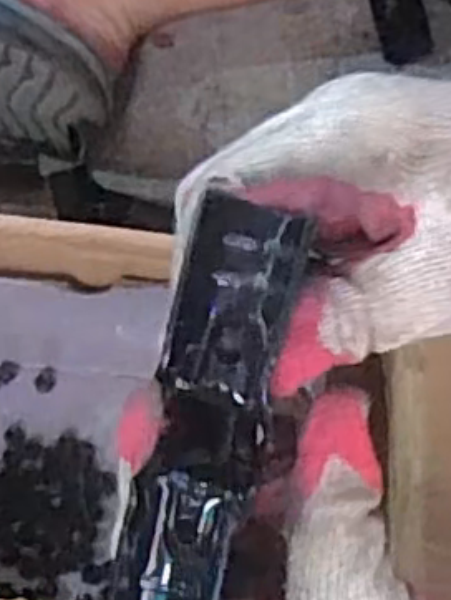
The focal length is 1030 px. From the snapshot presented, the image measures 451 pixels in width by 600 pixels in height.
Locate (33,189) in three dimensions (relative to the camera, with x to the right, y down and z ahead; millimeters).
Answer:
(-109, -62, 600)

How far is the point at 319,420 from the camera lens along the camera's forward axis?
294mm

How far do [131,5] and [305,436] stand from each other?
14.54 inches

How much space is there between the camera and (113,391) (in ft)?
1.748

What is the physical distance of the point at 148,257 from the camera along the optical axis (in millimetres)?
440

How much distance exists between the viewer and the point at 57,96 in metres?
0.554

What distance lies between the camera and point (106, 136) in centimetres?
61.3

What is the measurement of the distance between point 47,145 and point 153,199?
0.218 ft

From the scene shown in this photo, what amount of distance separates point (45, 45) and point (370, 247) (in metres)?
0.304

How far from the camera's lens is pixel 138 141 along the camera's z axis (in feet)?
2.028

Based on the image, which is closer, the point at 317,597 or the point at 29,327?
the point at 317,597

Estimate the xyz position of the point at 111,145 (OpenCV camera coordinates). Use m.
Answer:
(-0.066, -0.088, 0.614)

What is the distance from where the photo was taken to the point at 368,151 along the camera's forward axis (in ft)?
0.915

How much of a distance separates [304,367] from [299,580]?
0.063 m

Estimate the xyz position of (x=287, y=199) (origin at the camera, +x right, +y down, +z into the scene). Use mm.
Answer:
(17, -26, 283)

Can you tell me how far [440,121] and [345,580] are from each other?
0.419 feet

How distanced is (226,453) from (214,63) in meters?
0.406

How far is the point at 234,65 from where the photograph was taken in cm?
65.0

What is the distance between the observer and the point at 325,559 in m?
0.290
